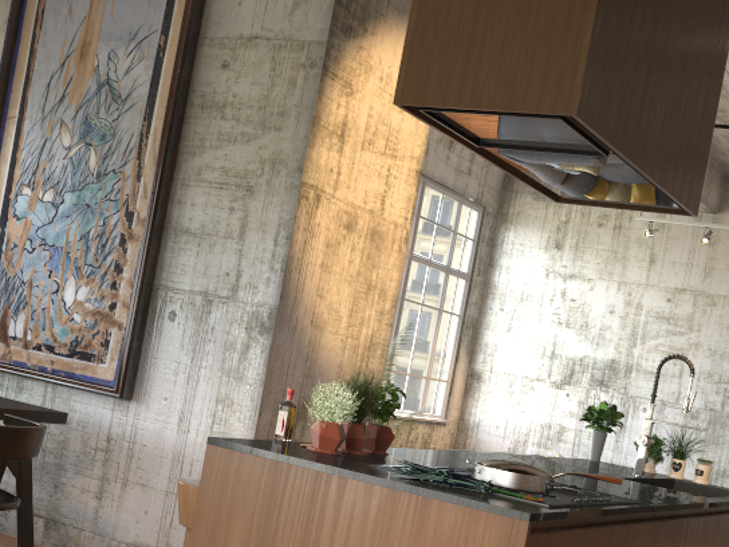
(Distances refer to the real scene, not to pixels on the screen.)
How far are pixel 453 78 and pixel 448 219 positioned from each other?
1368cm

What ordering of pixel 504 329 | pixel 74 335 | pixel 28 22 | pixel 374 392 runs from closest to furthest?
pixel 374 392 → pixel 74 335 → pixel 28 22 → pixel 504 329

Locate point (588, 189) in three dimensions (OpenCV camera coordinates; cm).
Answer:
(96, -35, 513)

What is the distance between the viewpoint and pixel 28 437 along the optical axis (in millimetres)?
6006

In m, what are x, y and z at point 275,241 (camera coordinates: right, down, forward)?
(-0.55, -0.19, 7.39)

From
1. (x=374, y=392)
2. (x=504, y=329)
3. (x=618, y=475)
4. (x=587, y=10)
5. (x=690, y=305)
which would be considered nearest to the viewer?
(x=587, y=10)

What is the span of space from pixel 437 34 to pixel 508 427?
14.7 m

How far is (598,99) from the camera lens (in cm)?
395

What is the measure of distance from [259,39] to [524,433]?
11634 millimetres

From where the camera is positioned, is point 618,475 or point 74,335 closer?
point 618,475

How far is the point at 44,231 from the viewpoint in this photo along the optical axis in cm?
825

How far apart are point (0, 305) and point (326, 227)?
2464 mm

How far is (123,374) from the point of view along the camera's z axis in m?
7.65

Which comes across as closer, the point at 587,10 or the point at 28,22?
the point at 587,10

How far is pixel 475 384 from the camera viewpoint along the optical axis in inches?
736

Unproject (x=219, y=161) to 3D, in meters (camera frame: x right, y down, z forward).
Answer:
(-0.93, -0.71, 7.69)

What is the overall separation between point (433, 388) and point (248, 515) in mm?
14005

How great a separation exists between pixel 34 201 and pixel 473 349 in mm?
11341

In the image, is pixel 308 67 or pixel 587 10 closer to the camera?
pixel 587 10

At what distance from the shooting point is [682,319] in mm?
17283

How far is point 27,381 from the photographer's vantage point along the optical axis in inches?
323

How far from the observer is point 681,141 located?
15.8 ft

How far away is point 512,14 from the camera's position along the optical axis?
396 cm
